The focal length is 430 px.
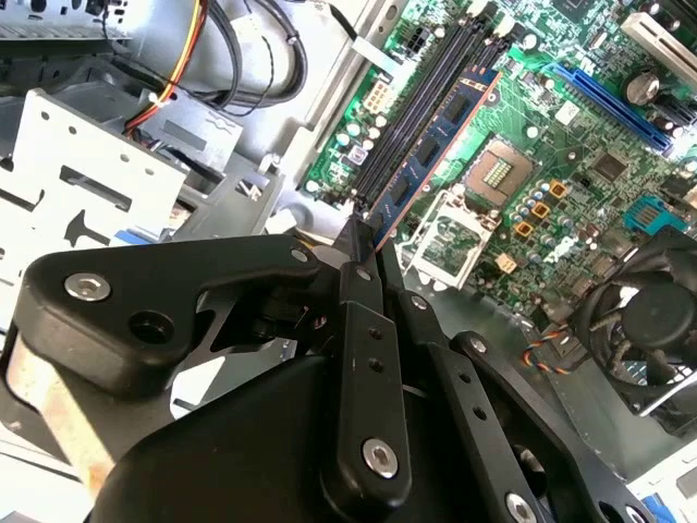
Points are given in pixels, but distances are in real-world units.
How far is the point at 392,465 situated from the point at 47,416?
5.4cm

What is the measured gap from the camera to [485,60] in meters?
0.277

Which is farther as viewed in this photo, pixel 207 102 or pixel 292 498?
pixel 207 102

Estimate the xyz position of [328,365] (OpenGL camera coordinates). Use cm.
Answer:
(-0.4, -2.1, -8.5)

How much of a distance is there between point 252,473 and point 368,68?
280 mm

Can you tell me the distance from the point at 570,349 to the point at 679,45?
0.213 meters

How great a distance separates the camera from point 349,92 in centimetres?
29.7

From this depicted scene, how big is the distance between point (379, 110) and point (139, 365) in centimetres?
26.0

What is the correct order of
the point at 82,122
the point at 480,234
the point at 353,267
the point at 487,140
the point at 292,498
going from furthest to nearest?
the point at 480,234 > the point at 487,140 > the point at 82,122 > the point at 353,267 > the point at 292,498

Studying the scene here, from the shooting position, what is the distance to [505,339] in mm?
339

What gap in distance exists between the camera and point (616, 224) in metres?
0.332

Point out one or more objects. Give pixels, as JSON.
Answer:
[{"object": "ram", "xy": [436, 142]}]

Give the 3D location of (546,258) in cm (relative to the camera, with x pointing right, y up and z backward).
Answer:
(16.1, 0.2, -34.8)

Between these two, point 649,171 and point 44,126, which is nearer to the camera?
point 44,126

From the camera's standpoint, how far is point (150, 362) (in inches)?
2.54

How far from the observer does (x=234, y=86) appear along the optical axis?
10.76 inches

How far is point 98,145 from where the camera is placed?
164mm

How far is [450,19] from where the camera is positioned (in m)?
0.267
